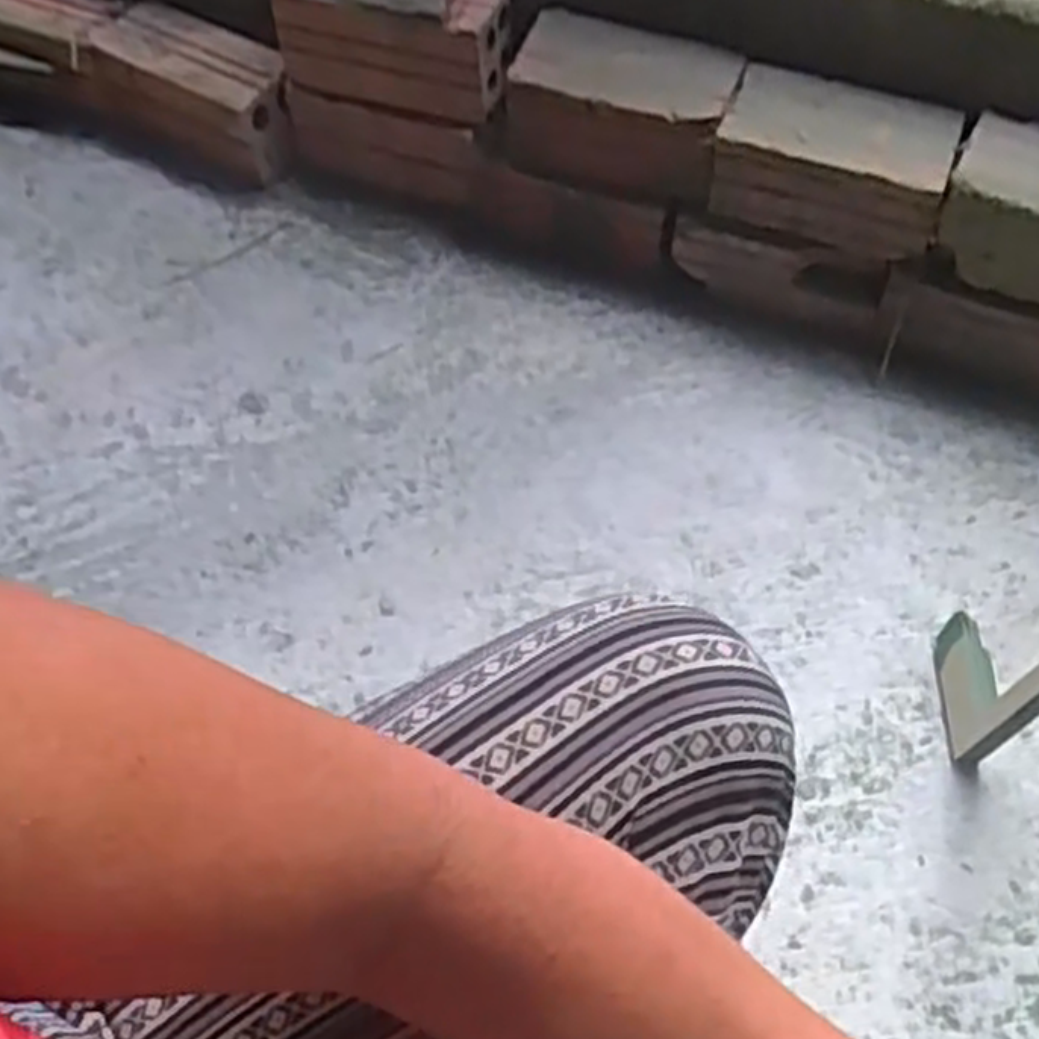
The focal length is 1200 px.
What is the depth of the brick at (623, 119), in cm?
92.4
